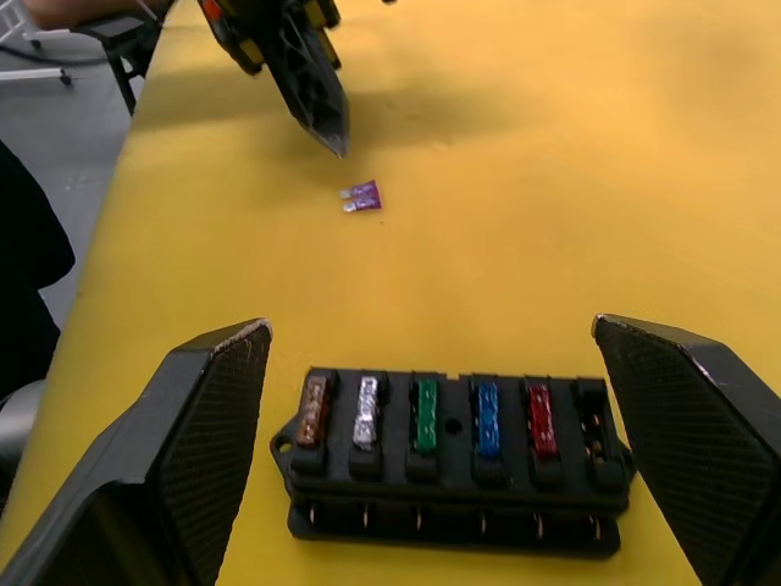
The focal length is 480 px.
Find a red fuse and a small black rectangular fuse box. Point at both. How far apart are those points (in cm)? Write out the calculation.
Red fuse: at (541, 415), depth ≈ 13.5 cm
Small black rectangular fuse box: at (427, 458), depth ≈ 13.2 cm
Gap across the image ≈ 3.4 cm
Depth gap = 13.5 − 13.2 = 0.3 cm
Straight-line distance = √(gap across the image² + depth gap²) = √(3.4² + 0.3²) = 3.4 cm
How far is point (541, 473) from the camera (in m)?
0.127
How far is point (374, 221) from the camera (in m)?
0.237
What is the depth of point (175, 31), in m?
0.402
